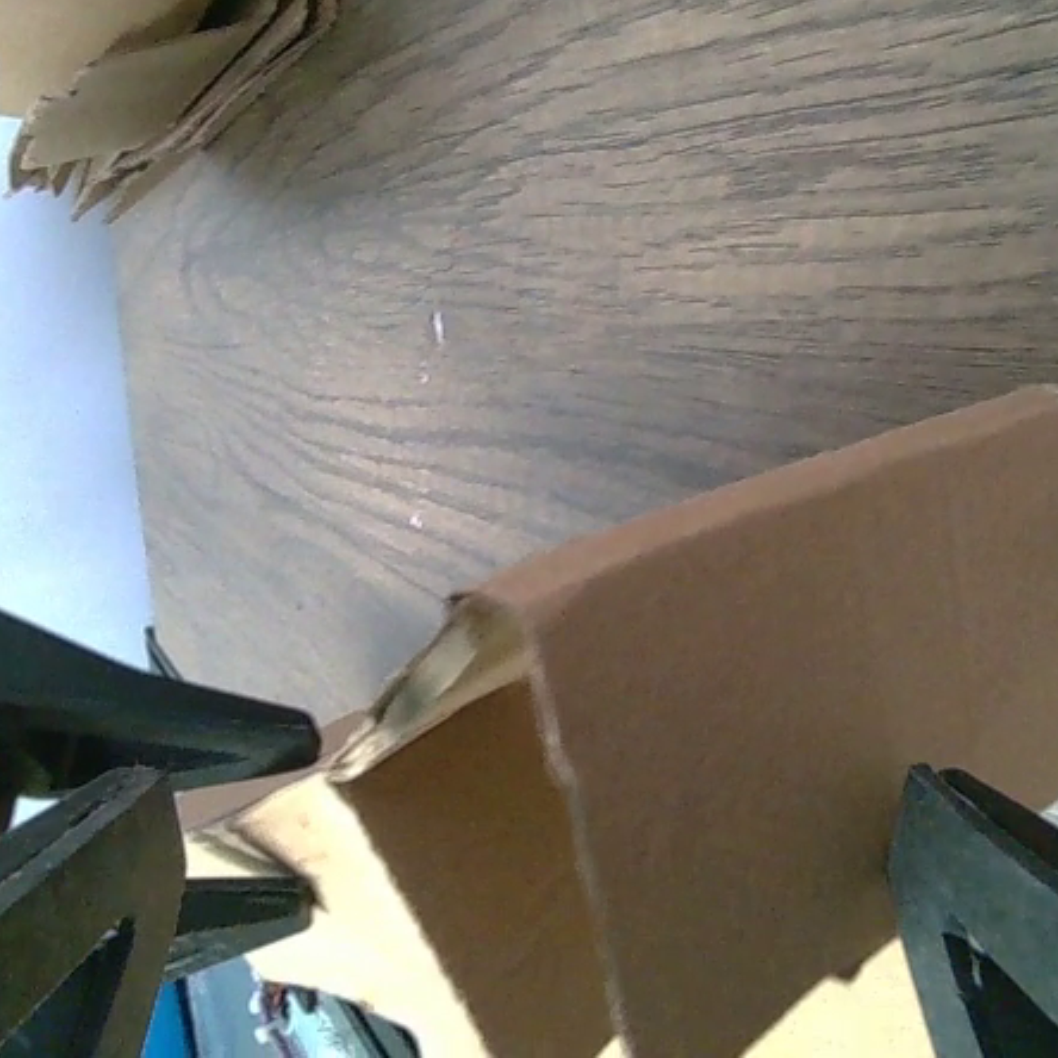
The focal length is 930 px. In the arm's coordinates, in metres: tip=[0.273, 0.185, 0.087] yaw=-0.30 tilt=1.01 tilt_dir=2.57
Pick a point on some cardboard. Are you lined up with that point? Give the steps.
Cardboard: pixel (608, 813)
Going straight down, the gripper lands at: (982, 661)
Error right in the picture ≈ 0.015 m, after correcting for the viewing angle (in raw pixels, the point is left of the landing spot)
Error up in the picture ≈ 0.009 m, after correcting for the viewing angle (in raw pixels, the point is below the landing spot)
Picture right, in the arm's axes = (cos(yaw), sin(yaw)) = (cos(-0.30), sin(-0.30)) = (0.955, -0.296)
Picture up, in the arm's axes = (-sin(yaw), cos(yaw)) = (0.296, 0.955)
Move = error right * picture right + error up * picture up = 0.015 * (0.955, -0.296) + 0.009 * (0.296, 0.955) = (0.017, 0.004) m
Target = tip + move = (0.273, 0.185) + (0.017, 0.004) = (0.290, 0.189) m
Length of the move = sqrt(0.017^2 + 0.004^2) = 0.017 m
Lined up (within 0.02 m)? 0.017 < 0.02, so yes
